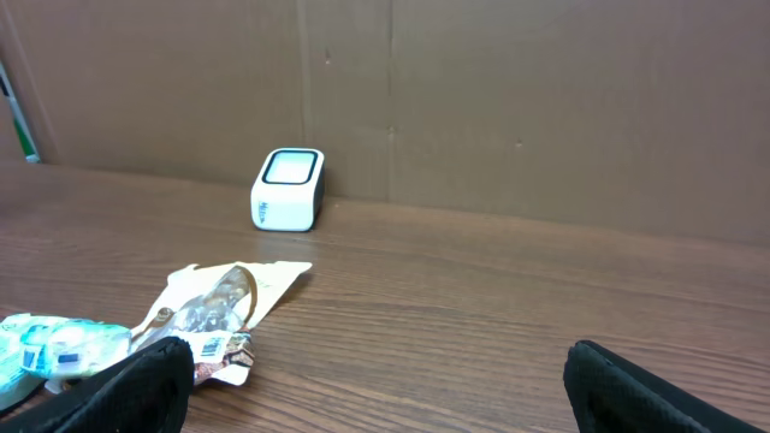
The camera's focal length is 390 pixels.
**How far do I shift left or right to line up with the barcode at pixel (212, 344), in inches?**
Left by 5.3 inches

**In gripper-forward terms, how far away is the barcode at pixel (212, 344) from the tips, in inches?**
6.4 inches

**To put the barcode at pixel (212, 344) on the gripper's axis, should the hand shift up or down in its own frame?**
Down

